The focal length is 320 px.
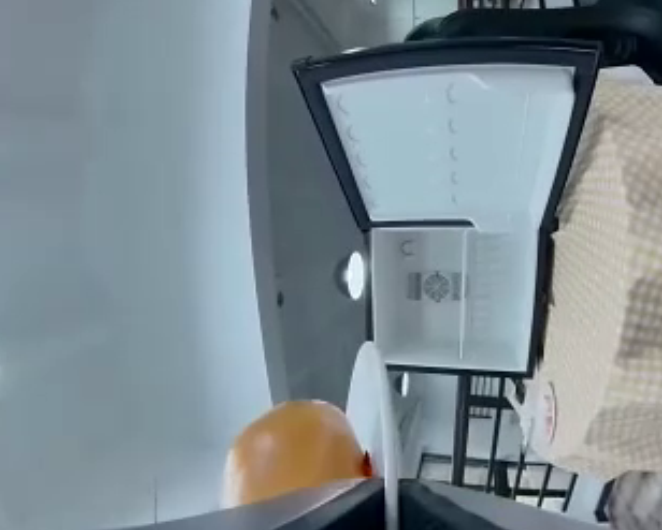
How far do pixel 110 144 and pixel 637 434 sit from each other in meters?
3.334

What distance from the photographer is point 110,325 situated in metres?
2.506

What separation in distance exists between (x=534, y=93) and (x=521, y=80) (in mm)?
30

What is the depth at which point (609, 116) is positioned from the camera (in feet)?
1.359

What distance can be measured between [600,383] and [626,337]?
9.4cm

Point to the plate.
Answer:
(383, 430)

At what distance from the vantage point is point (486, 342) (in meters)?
0.949

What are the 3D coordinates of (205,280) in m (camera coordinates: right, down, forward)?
(-0.848, 0.086, 2.194)

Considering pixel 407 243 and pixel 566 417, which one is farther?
pixel 407 243

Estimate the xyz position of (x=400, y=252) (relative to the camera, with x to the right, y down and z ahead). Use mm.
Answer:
(226, -46, 1056)

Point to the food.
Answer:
(293, 447)

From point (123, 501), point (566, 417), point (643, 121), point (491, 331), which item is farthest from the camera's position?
point (123, 501)

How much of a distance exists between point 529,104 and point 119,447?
127.63 inches

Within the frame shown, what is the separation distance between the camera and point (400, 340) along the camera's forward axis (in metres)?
1.051

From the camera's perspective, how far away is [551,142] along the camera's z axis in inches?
18.77

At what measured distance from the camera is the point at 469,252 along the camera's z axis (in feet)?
3.170

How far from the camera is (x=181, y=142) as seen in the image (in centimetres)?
217.9

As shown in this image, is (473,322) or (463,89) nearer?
(463,89)

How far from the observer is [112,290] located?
253.4 cm
